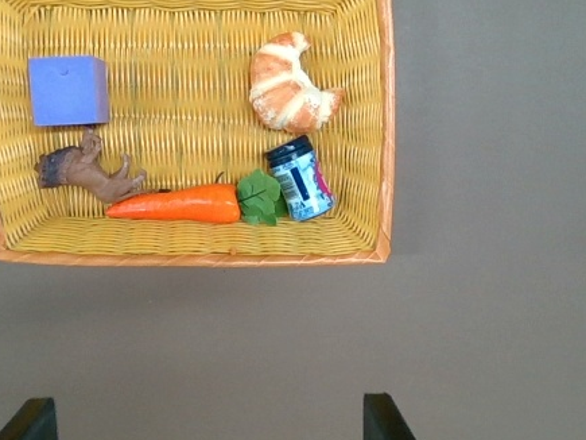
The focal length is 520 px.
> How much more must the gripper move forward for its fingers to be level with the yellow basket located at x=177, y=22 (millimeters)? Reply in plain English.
Measured along the approach axis, the fingertips are short of the yellow basket located at x=177, y=22 by 394 mm.
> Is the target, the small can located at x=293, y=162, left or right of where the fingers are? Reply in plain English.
To reach the small can located at x=293, y=162, the hand has to go right.
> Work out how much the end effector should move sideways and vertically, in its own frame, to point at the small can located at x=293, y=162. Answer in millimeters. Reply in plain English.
To center the small can located at x=293, y=162 on the tool axis, the gripper moves 59 mm right and 68 mm up.
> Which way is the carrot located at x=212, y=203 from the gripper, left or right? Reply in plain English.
To grasp the carrot located at x=212, y=203, the jaws have to slide left.
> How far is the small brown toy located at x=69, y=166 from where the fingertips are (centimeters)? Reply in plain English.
The Euclidean distance from the gripper fingertips to the small brown toy located at x=69, y=166 is 41.5 cm.
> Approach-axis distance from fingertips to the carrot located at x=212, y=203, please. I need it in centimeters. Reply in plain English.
Moving straight along its axis, the tool tip reaches the level of the carrot located at x=212, y=203 after 37.1 cm.
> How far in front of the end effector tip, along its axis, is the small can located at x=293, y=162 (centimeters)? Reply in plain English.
Counting only the direction the gripper points, the small can located at x=293, y=162 is ahead of the jaw tips by 35.7 cm.
